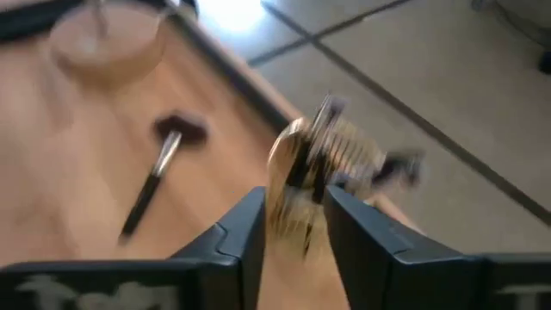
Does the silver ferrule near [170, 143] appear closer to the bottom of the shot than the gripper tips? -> no
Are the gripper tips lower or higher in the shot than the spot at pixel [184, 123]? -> lower
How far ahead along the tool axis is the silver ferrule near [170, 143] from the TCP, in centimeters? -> 20
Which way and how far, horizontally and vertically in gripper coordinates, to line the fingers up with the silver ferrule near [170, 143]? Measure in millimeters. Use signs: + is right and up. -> (-125, -43)
